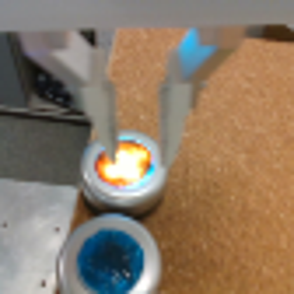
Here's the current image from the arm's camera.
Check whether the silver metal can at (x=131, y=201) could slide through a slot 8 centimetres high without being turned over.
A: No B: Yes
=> B
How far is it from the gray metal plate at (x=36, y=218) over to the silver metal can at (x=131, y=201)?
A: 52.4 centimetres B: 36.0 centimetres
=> A
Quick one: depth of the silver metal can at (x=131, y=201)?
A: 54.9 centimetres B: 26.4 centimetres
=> B
